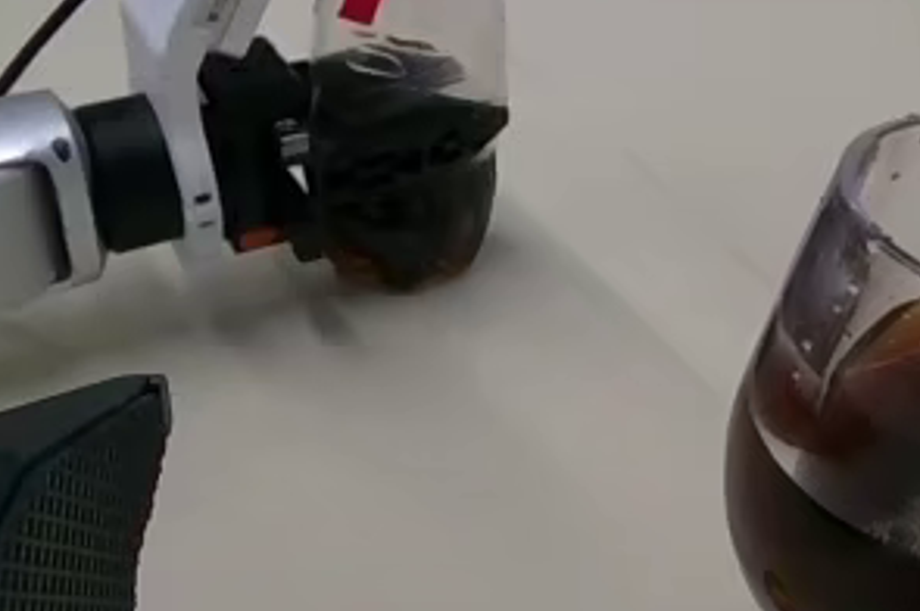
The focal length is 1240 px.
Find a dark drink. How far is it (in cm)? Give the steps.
Location: (403, 163)
Opposite edges: (410, 48), (410, 288)
Size in the image = 288 - 48 = 240 px
Real size ≈ 8.9 cm
Distance = focal length * real size / size in the image = 1240 * 8.9 / 240 = 46.0 cm
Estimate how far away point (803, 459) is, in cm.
20.4
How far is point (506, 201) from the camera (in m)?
0.52
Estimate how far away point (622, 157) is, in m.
0.56
